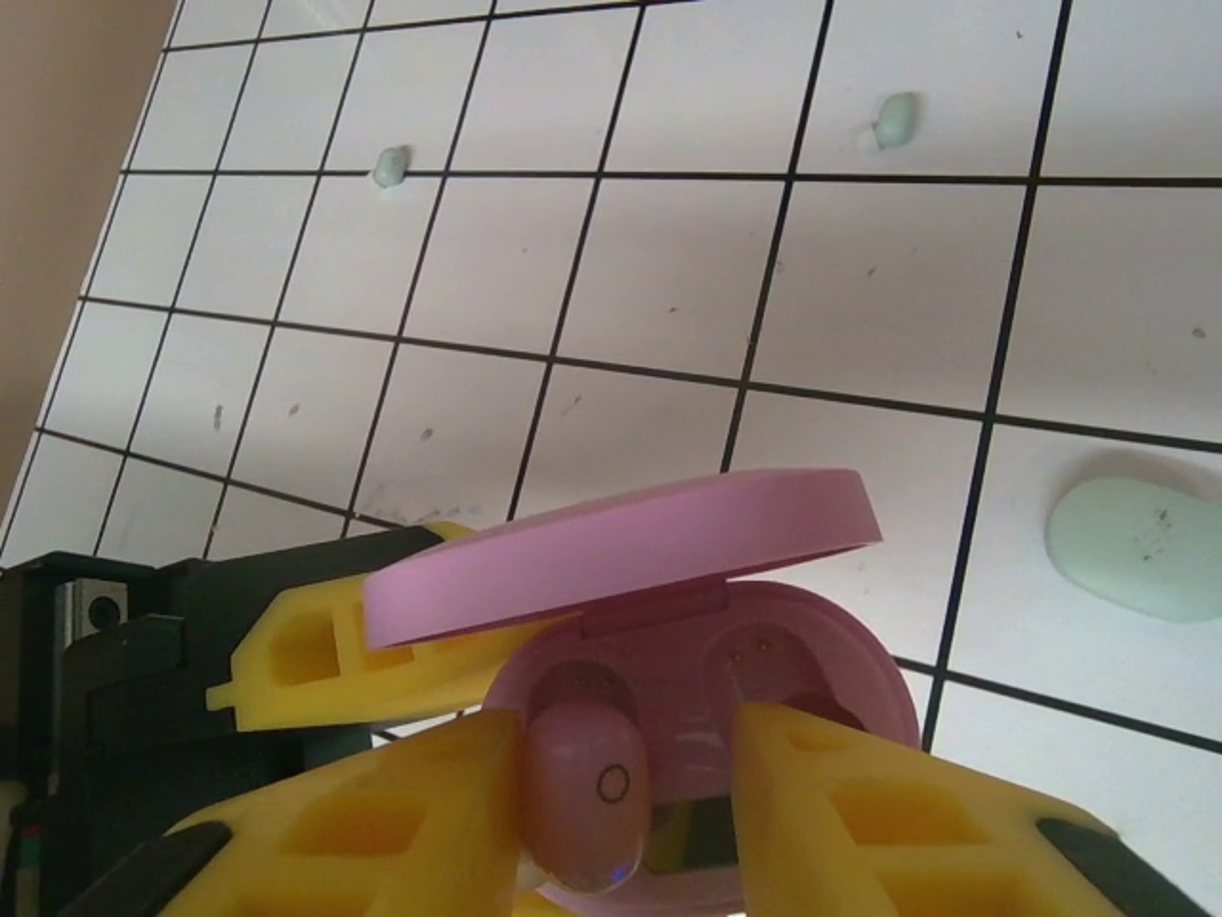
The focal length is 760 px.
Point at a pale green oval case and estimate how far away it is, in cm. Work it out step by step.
Pixel: (1146, 545)
Opposite edges: (1123, 605), (1156, 486)
Span in the image = sqrt((1156 - 1123)^2 + (605 - 486)^2) = 123 px
Real span ≈ 4.1 cm
Distance from the camera = focal length * real span / span in the image = 760 * 4.1 / 123 = 25.3 cm
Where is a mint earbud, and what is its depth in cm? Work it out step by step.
Pixel: (392, 167)
Opposite edges: (382, 188), (400, 146)
Span in the image = sqrt((400 - 382)^2 + (188 - 146)^2) = 46 px
Real span ≈ 2.7 cm
Distance from the camera = focal length * real span / span in the image = 760 * 2.7 / 46 = 44.6 cm
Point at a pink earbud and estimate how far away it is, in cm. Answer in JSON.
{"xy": [596, 784], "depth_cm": 8.3}
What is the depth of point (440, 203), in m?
0.427
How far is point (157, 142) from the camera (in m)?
0.549
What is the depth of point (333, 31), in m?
0.496
